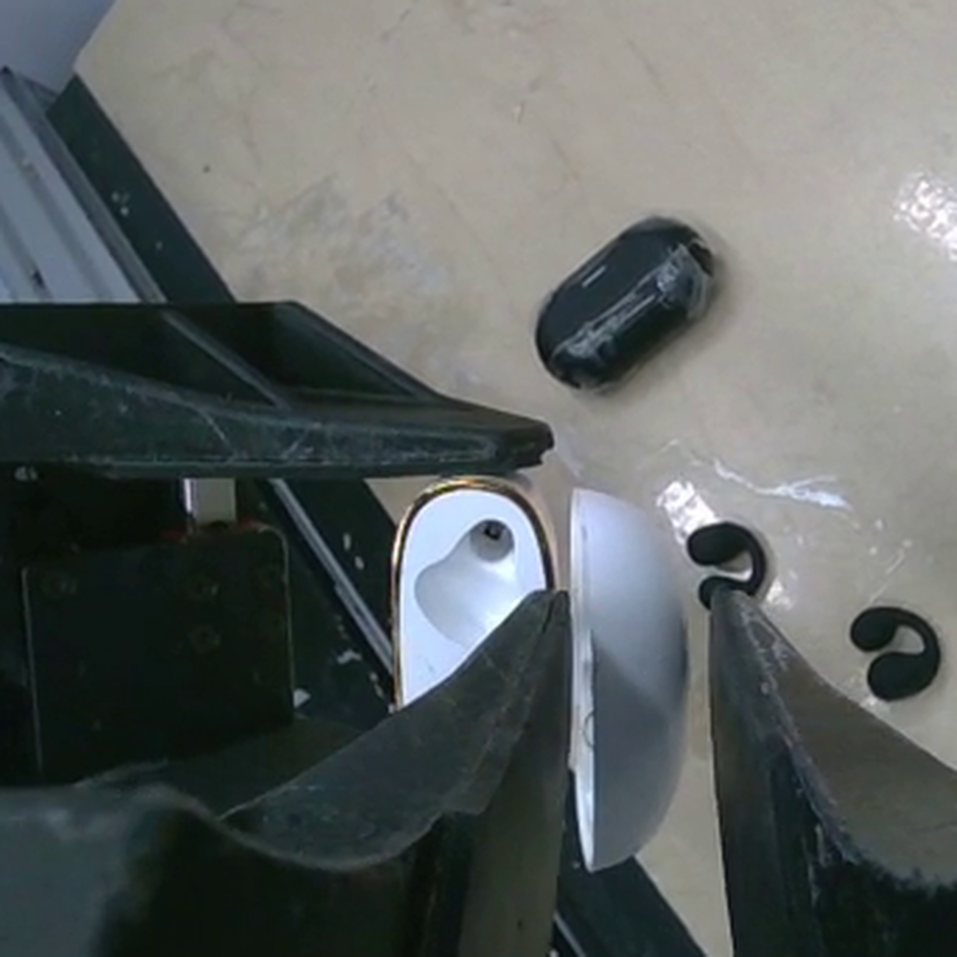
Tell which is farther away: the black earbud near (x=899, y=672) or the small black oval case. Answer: The small black oval case.
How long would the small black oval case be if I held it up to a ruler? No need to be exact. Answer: Roughly 65 mm.
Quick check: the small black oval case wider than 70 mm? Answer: Nope.
